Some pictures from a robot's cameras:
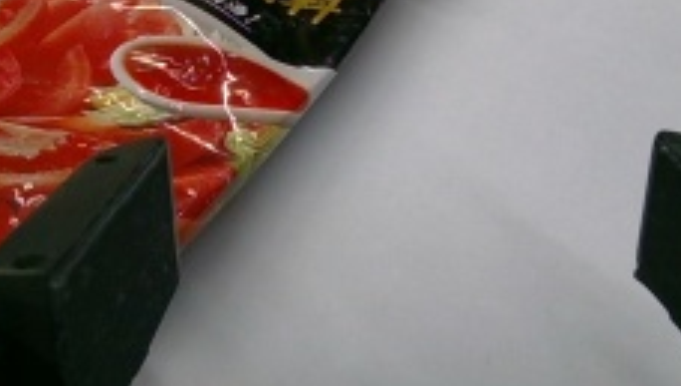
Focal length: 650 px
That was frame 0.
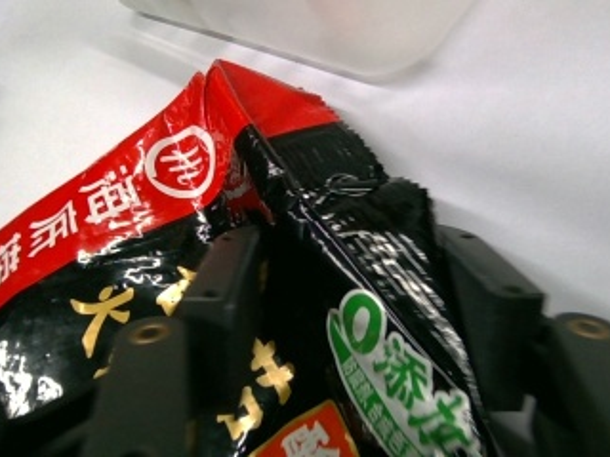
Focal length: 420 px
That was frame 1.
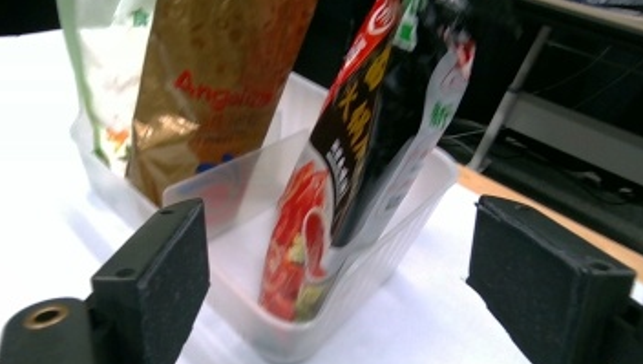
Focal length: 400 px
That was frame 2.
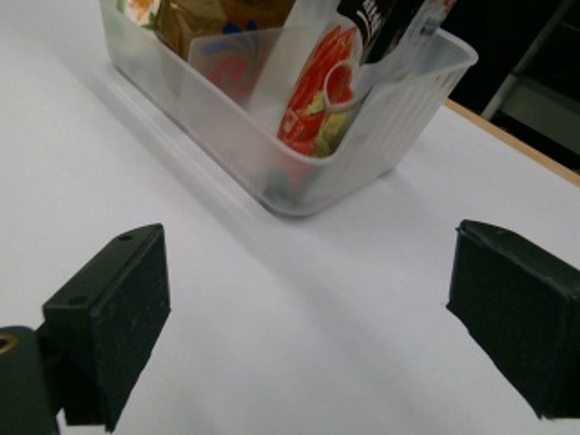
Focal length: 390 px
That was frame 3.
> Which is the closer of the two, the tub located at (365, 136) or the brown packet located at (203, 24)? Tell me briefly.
The nearer one is the tub.
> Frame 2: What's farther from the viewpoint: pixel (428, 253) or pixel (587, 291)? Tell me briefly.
Pixel (428, 253) is further.
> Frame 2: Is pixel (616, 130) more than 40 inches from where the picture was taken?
Yes
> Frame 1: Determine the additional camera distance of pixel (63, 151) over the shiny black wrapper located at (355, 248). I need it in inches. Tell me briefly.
About 6 inches further away.
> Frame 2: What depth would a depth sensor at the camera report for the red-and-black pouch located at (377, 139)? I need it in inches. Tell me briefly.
About 5 inches from the camera.
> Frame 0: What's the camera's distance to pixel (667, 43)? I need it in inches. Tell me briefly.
The camera is 9 inches from pixel (667, 43).
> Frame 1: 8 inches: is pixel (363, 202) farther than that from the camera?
No
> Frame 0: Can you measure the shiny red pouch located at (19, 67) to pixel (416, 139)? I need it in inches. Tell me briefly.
Approximately 4 inches.
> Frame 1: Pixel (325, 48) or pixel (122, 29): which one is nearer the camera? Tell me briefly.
Pretty sure it's pixel (325, 48).
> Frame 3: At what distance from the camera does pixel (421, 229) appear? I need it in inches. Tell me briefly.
10 inches.
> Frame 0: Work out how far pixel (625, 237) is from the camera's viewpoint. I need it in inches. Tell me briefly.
Depth: 7 inches.
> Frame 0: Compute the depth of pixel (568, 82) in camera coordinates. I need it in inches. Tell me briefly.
It's 8 inches away.
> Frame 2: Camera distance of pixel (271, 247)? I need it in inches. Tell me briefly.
Roughly 9 inches.
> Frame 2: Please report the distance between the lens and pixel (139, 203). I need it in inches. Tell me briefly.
Estimated at 9 inches.
